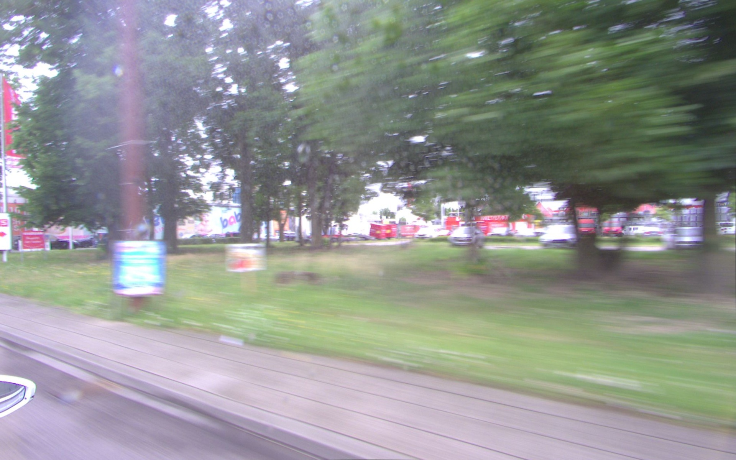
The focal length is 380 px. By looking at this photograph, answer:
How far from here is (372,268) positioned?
35.5 ft

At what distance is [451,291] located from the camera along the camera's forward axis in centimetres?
843

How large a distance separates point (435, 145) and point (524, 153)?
72.3 inches

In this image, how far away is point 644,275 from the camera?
11.6 meters

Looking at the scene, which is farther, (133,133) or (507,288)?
(507,288)

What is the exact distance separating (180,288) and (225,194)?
49.9 ft

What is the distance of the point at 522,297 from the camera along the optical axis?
25.4ft

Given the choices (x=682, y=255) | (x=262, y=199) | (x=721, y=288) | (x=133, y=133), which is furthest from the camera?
(x=262, y=199)

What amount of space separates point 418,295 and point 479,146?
3467mm

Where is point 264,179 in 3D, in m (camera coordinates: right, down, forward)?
(-8.44, -4.49, 30.63)

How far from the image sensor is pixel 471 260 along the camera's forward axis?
910 cm

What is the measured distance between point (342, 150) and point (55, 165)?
732 inches

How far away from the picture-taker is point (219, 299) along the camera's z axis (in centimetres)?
717

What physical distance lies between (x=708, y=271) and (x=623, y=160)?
310 centimetres

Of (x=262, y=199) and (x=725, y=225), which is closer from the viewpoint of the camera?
(x=725, y=225)

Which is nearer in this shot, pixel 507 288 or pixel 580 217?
pixel 507 288

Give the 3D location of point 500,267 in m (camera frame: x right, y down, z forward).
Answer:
(5.01, 1.12, 14.29)

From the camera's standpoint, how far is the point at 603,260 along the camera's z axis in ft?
37.4

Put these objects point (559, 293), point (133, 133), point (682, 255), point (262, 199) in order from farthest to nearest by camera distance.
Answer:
point (262, 199)
point (682, 255)
point (559, 293)
point (133, 133)

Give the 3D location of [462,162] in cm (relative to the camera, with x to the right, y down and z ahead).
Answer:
(174, -133, 693)

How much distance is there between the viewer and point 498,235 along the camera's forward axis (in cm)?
4042

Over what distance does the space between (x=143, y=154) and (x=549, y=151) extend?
685 cm

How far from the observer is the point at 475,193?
667 centimetres
